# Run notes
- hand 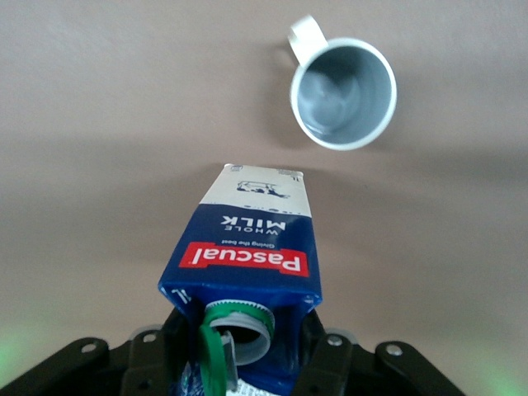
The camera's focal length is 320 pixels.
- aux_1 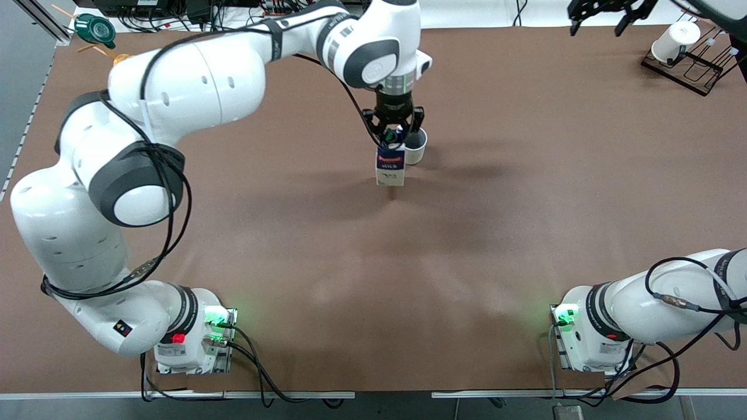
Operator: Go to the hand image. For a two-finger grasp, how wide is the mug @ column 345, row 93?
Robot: 80 millimeters
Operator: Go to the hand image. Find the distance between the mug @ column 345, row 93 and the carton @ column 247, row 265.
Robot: 257 millimeters
